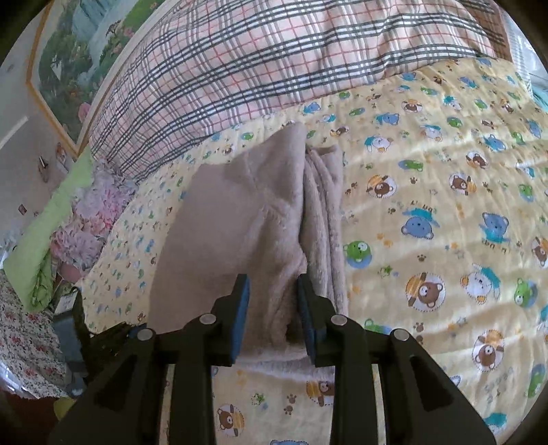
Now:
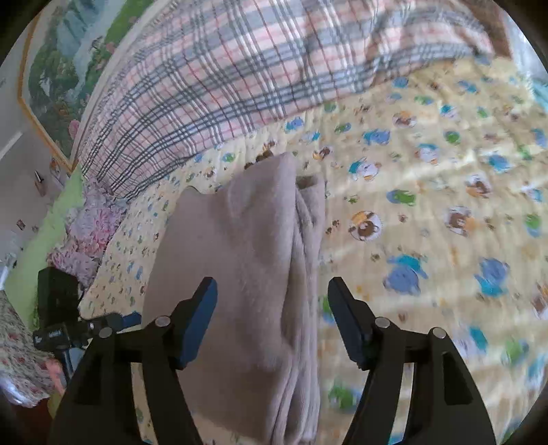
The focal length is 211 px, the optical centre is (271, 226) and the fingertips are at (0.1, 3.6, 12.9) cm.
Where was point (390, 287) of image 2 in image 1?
[408, 233]
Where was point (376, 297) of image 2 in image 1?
[396, 242]
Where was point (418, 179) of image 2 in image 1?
[425, 152]
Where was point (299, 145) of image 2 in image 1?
[316, 125]
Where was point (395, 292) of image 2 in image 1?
[413, 237]
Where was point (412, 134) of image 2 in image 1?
[419, 117]
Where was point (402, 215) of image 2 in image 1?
[413, 178]
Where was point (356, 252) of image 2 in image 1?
[374, 207]
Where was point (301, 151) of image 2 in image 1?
[319, 130]
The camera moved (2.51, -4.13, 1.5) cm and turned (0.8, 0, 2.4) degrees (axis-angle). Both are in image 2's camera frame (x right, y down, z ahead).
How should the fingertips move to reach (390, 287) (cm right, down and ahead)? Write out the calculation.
Match in image 1: (408, 233)
Lens distortion: too large to triangulate
Depth by eye ≈ 13.4 cm
Right of the camera ≈ 8.8 cm
Down from the camera ≈ 4.6 cm
From the fingertips = (right, down, depth) - fingertips = (8.8, 4.6, 13.4) - (0.1, 3.6, 12.9) = (8.7, 1.0, 0.5) cm
Between the fingers? no
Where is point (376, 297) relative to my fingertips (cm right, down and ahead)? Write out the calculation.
Match in image 1: (396, 242)
Lens distortion: too large to triangulate
Depth by eye ≈ 13.6 cm
Right of the camera ≈ 7.8 cm
Down from the camera ≈ 5.3 cm
From the fingertips = (right, down, depth) - fingertips = (7.8, 5.3, 13.6) - (0.1, 3.6, 12.9) = (7.7, 1.7, 0.7) cm
Between the fingers? no
